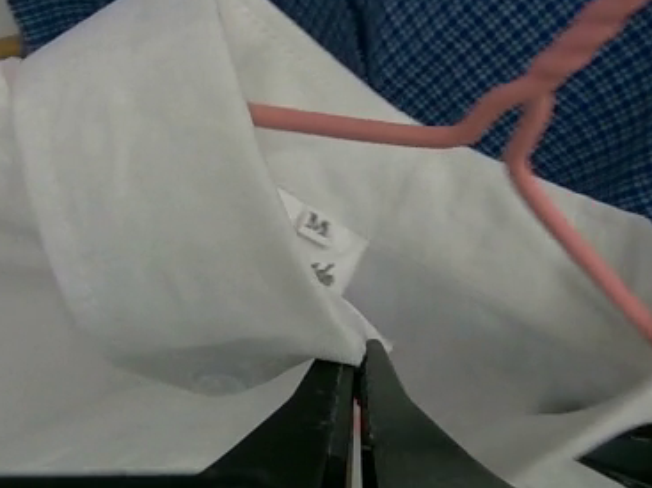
[INFO] range to the surface at (636, 366): 6.6 inches
[INFO] the surface at (299, 458) distance to camera: 3.3 inches
[INFO] range to the surface at (400, 465): 3.2 inches
[INFO] the surface at (299, 458) to the surface at (469, 73) dist: 10.1 inches
[INFO] camera depth of the surface at (185, 341): 5.9 inches
[INFO] the surface at (148, 102) camera range: 5.5 inches
